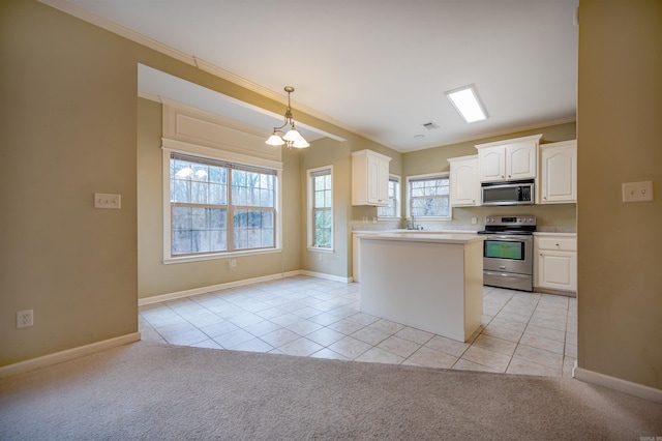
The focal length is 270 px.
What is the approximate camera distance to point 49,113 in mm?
1984

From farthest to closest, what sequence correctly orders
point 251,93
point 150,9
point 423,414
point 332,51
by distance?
point 251,93 → point 332,51 → point 150,9 → point 423,414

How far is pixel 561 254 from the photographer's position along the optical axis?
388 centimetres

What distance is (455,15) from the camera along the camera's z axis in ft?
6.91

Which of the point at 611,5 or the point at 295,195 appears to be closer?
the point at 611,5

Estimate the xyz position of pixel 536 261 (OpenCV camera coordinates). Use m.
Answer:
(3.12, 0.62, 4.05)

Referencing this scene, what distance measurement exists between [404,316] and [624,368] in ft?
5.11

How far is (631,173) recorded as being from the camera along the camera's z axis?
1.65 meters

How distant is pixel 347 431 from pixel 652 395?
1.83 metres

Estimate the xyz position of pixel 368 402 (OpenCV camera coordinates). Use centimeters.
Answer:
(23, 108, 159)

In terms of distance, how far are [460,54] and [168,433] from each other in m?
3.62

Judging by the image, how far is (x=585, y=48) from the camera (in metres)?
1.77

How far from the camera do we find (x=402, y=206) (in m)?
6.10

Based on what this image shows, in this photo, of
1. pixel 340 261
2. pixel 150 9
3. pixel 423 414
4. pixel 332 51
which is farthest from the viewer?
pixel 340 261

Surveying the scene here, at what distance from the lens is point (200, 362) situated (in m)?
2.04

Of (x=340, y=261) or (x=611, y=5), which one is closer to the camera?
(x=611, y=5)

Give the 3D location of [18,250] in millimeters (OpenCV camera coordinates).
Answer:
(-2190, 206, 1869)

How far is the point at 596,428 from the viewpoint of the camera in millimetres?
1379

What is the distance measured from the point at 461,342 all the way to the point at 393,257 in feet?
3.23

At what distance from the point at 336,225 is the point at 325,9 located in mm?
3297

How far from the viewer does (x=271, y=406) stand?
1562 millimetres

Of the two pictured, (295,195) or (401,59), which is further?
(295,195)

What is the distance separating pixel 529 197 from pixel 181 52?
505 cm
